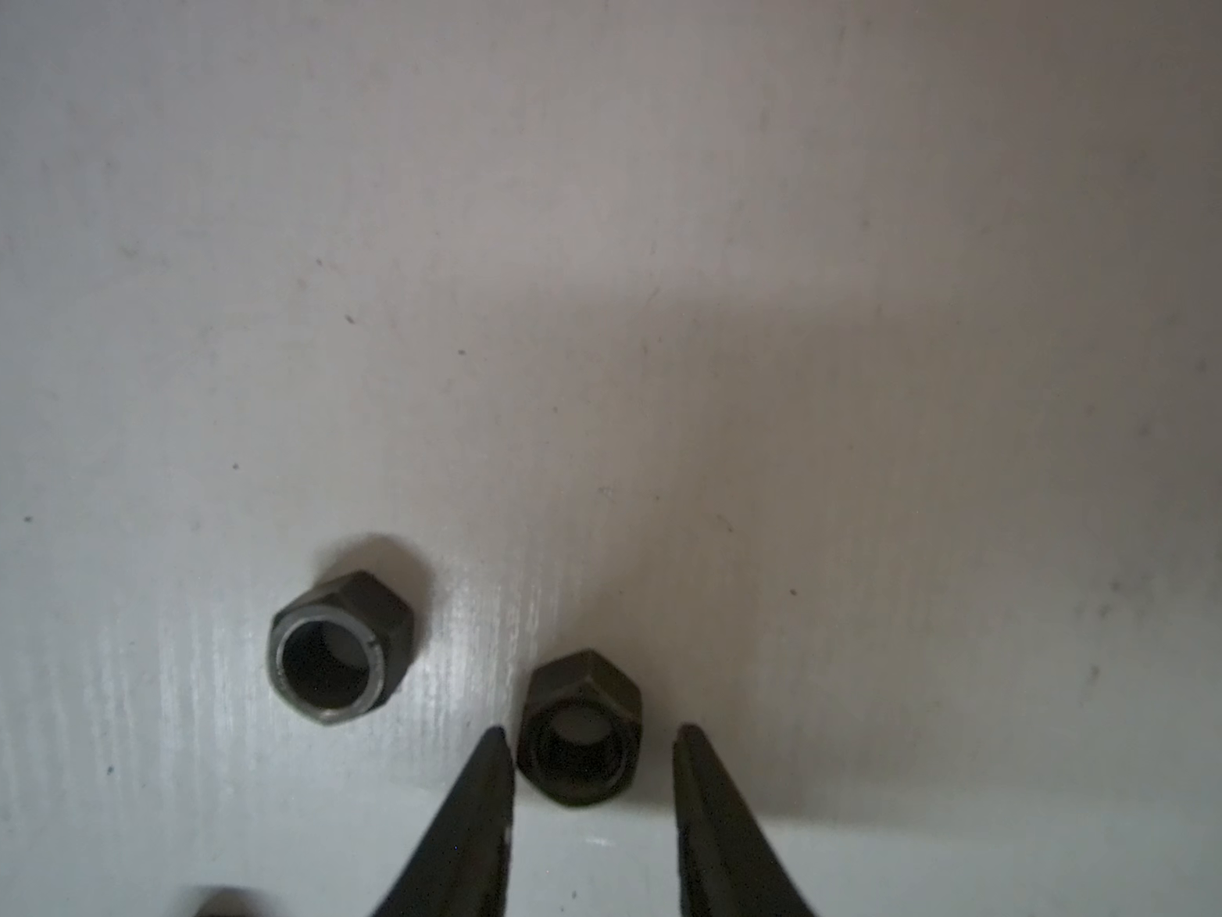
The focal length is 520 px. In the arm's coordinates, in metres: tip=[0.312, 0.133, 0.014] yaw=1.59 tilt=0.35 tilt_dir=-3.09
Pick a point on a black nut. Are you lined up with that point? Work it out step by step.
Black nut: at (584, 705)
Spot straight below the gripper: (592, 759)
Gap right in the image ≈ -0.002 m
Gap up in the image ≈ 0.012 m
Image right, in the arm's axes = (cos(yaw), sin(yaw)) = (cos(1.59), sin(1.59)) = (-0.019, 1.000)
Image up, in the arm's axes = (-sin(yaw), cos(yaw)) = (-1.000, -0.019)
Move = gap right × image right + gap up × image up = -0.002 × (-0.019, 1.000) + 0.012 × (-1.000, -0.019) = (-0.012, -0.002) m
New position = tip + move = (0.312, 0.133) + (-0.012, -0.002) = (0.300, 0.131) m
Distance to move = √((-0.012)² + (-0.002)²) = 0.012 m
Lined up (within 0.02 m)? 0.012 < 0.02, so yes
